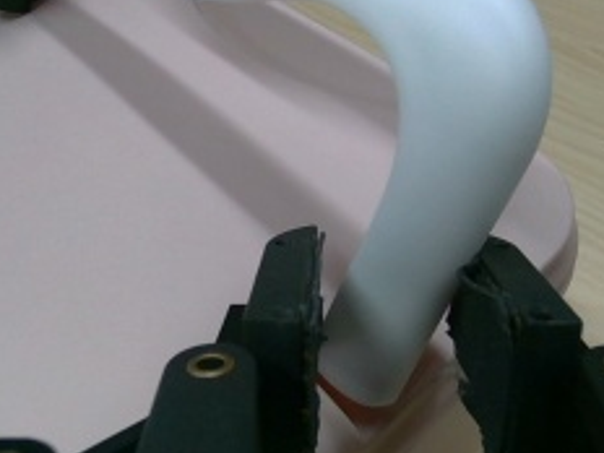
> Give me the range from the camera to the surface at column 397, row 402. Measure in centimetres. Tell me briefly.
The surface at column 397, row 402 sits about 10.7 cm away.
> From the camera, how far is the surface at column 397, row 386? Measure in centimetres. Tell me briefly.
Close to 9.9 cm.
> Need to know if the surface at column 456, row 61 is further from the camera than the surface at column 363, row 136. True or false?
False
> Based on this photo, what's the distance between the surface at column 339, row 246 and the surface at column 456, row 61? Measure in centimetres. Tell me briefly.
Roughly 6.9 cm.
